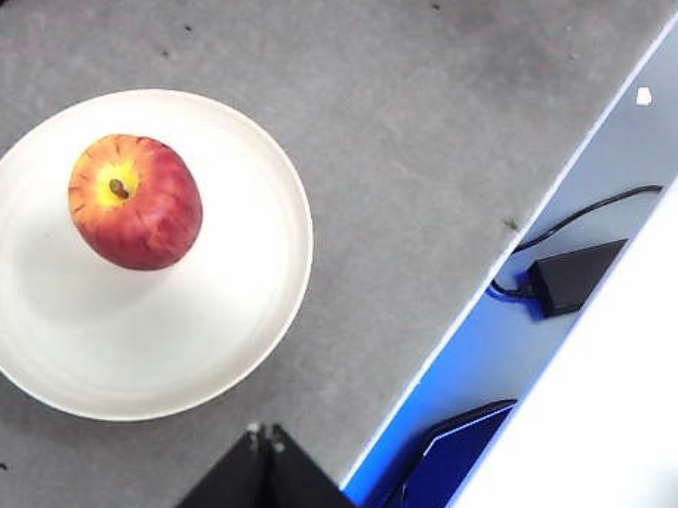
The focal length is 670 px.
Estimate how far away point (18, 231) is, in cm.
40.1
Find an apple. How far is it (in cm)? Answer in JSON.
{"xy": [133, 200], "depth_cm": 33.2}
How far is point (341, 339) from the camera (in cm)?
38.0
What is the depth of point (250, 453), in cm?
11.5
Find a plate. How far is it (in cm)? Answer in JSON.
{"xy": [108, 341], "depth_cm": 38.2}
